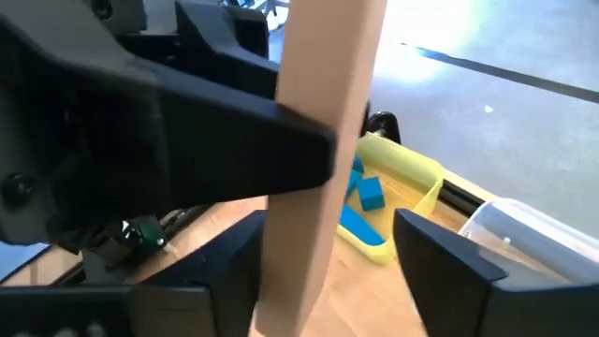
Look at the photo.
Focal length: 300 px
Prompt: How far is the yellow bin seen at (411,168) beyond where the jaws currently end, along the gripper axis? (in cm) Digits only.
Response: 26.0

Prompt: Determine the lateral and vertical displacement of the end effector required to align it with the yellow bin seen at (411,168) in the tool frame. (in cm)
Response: right by 12.2, then down by 7.8

